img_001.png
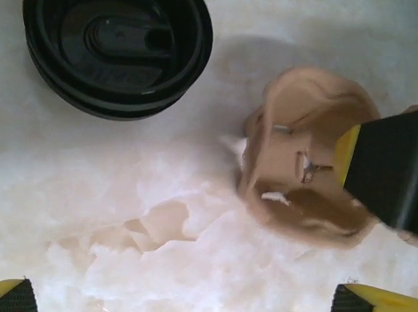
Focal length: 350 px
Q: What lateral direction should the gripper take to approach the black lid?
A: Left
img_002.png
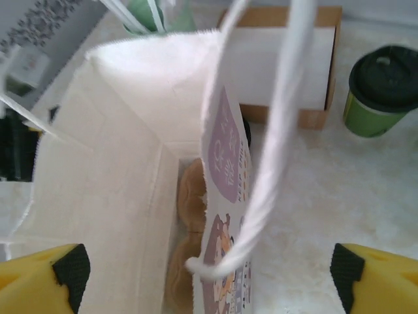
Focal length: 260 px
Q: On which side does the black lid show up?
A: Right
